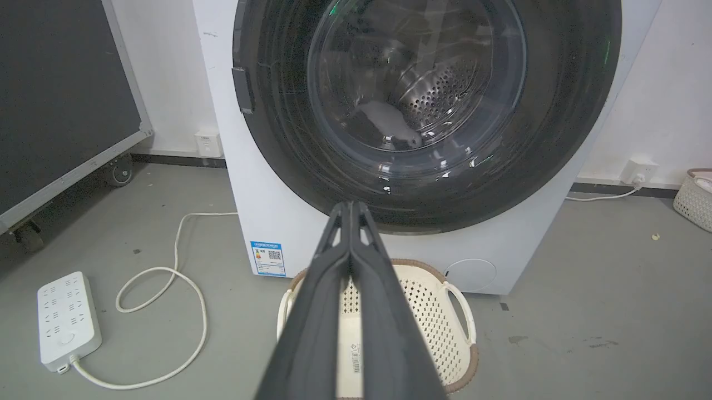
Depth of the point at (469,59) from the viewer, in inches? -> 16.0 in
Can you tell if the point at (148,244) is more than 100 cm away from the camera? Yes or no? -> No
